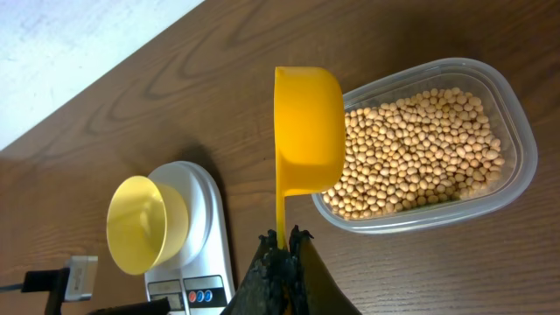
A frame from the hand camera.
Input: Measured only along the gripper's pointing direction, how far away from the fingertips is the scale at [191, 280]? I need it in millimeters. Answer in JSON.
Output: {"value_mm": 195}
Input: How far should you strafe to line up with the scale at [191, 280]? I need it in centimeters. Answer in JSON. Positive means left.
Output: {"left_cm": 11.3}
